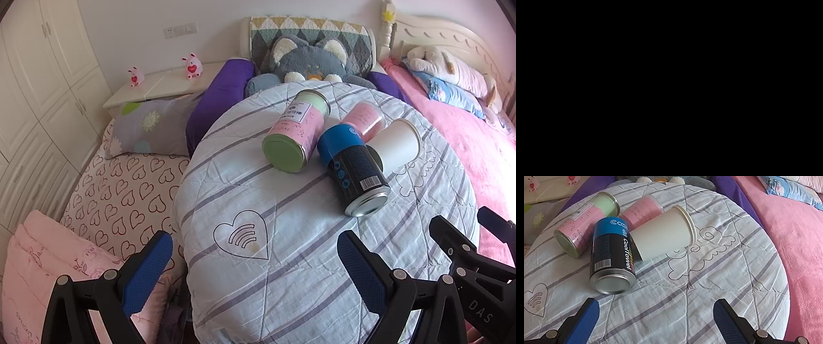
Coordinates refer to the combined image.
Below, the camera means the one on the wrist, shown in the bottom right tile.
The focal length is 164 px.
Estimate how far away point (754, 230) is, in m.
0.317
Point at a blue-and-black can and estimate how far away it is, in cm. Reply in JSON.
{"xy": [613, 256], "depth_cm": 20.8}
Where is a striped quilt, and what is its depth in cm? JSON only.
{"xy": [658, 341], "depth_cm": 19.0}
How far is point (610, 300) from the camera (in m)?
0.229
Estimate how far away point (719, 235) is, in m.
0.309
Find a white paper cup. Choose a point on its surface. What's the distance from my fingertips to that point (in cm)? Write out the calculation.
Where the fingertips would meet: pixel (656, 302), depth ≈ 12.9 cm
White paper cup: pixel (665, 236), depth ≈ 24.8 cm
Ahead = object depth − fingertip depth = 24.8 − 12.9 = 11.9 cm
Right of the fingertips ≈ 1.4 cm
Down from the fingertips ≈ -6.8 cm
Total distance = √(ahead² + right² + down²) = √(11.9² + 1.4² + (-6.8)²) = 13.8 cm
